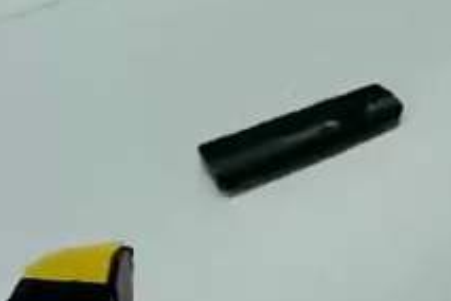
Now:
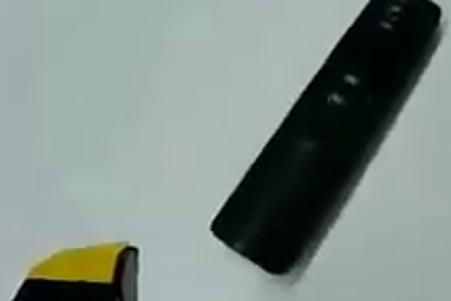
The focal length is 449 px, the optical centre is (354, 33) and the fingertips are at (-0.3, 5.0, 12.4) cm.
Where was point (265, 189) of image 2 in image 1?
[248, 145]
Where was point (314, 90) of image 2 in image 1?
[306, 114]
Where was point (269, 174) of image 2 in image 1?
[258, 140]
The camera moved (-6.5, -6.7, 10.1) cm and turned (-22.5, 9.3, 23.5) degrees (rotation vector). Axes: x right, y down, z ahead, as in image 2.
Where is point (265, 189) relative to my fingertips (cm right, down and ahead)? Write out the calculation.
Same point in image 1: (248, 145)
Lens distortion: large, but it has little effect on this depth
Corrected for the turn = (248, 145) rotated by (22.5, -9.3, -23.5) degrees = (193, 20)
Disparity in y = 20 - 189 = -169 px
Pixels from centre = 20 - 33 = -13 px
Depth = (focal length * move down - pixels from centre * move ahead) / disparity = (449 * (-6.7) - (-13) * 10.1) / (-169) = (-3008.3 - (-131.3)) / (-169) = -2877 / (-169) = 17.0 cm
Right of the camera ~ -3.6 cm
Down from the camera ~ 6.2 cm
From the fingertips = (right, down, depth) - fingertips = (-3.6, 6.2, 17.0) - (-0.3, 5.0, 12.4) = (-3.3, 1.2, 4.6) cm
Is that point where the fingertips would close? no
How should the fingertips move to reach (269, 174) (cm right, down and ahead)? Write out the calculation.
Same point in image 1: (258, 140)
Lens distortion: small
Corrected for the turn = (258, 140) rotated by (22.5, -9.3, -23.5) degrees = (200, 11)
Disparity in y = 11 - 174 = -163 px
Pixels from centre = 11 - 33 = -22 px
Depth = (focal length * move down - pixels from centre * move ahead) / disparity = (449 * (-6.7) - (-22) * 10.1) / (-163) = (-3008.3 - (-222.2)) / (-163) = -2786.1 / (-163) = 17.1 cm
Right of the camera ~ -3.4 cm
Down from the camera ~ 5.6 cm
From the fingertips = (right, down, depth) - fingertips = (-3.4, 5.6, 17.1) - (-0.3, 5.0, 12.4) = (-3.1, 0.6, 4.7) cm
Is that point where the fingertips would close? no
